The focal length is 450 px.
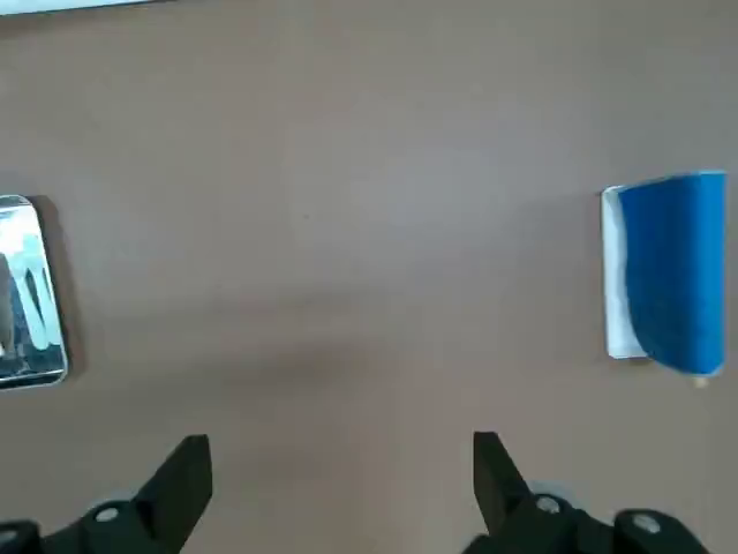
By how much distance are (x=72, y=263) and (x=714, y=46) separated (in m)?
0.920

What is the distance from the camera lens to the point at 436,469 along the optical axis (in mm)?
644

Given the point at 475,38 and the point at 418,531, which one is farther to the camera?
the point at 418,531

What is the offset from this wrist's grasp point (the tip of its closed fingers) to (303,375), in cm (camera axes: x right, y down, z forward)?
(-8.6, 8.2, 47.7)

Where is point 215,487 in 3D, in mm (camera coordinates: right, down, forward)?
(-227, 305, 648)

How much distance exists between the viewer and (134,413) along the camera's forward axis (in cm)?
63.8

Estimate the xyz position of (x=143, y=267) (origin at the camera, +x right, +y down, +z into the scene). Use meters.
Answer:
(-0.316, -0.016, 0.619)

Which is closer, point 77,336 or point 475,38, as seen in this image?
point 475,38

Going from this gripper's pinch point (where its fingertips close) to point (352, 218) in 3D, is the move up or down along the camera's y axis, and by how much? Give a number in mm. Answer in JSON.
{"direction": "up", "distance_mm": 137}

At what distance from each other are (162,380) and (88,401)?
113 mm

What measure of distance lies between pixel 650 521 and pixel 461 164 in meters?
0.560

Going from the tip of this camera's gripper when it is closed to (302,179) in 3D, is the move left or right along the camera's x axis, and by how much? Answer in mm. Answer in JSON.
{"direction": "left", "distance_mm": 84}

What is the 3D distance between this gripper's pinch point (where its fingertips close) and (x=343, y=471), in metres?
0.539

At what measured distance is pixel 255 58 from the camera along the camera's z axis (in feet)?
1.948

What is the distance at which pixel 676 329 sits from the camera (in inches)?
20.56

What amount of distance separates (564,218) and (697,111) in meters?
0.226

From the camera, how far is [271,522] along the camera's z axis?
65.2cm

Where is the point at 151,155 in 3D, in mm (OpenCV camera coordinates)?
(-299, -169, 606)

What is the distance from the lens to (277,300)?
62.3 cm

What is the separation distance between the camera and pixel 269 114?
60.0cm

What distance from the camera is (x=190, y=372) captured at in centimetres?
63.2

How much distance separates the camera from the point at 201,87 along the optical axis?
0.597m

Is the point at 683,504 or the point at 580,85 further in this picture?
the point at 683,504

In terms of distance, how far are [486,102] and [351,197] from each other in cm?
22.2

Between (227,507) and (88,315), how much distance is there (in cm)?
34.1
